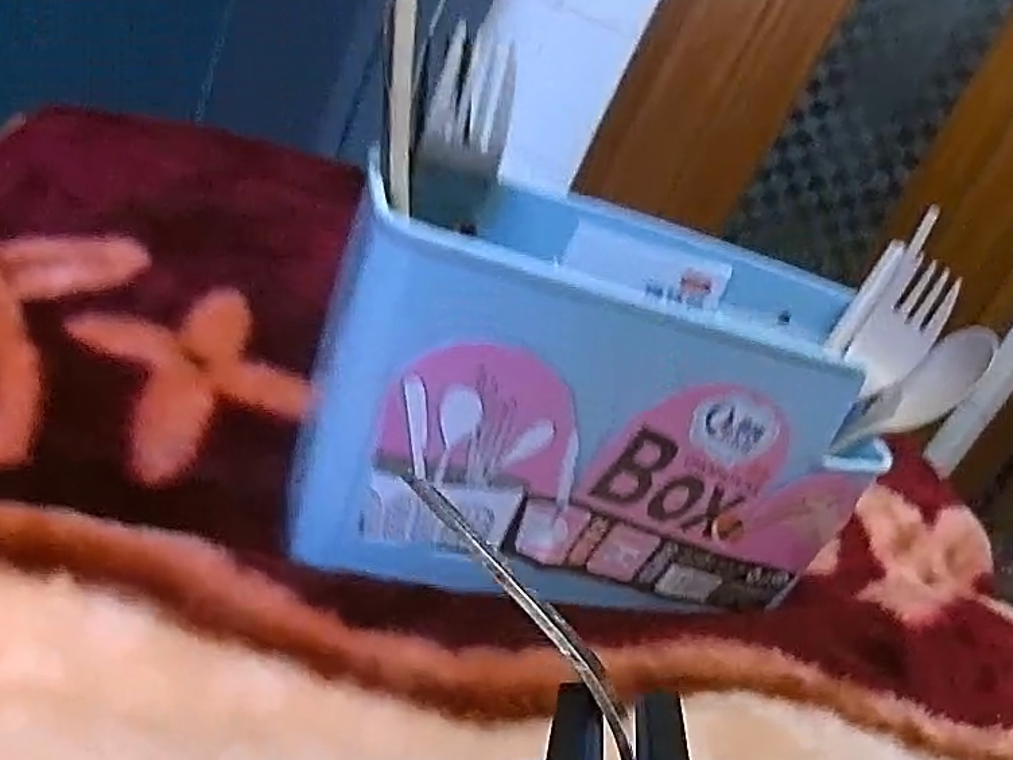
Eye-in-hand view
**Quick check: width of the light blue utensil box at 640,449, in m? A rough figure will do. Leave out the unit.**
0.12

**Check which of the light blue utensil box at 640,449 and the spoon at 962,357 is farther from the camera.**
spoon

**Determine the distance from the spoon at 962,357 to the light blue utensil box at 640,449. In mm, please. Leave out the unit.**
140

